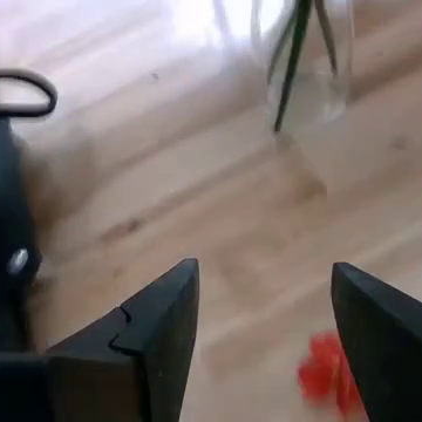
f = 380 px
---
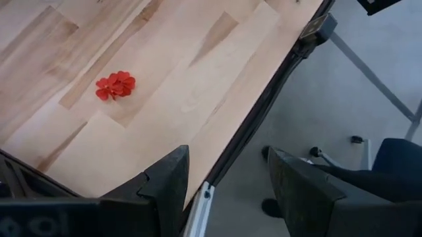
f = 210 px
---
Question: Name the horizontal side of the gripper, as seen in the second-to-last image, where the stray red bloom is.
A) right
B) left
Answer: A

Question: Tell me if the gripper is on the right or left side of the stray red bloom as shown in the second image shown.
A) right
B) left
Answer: A

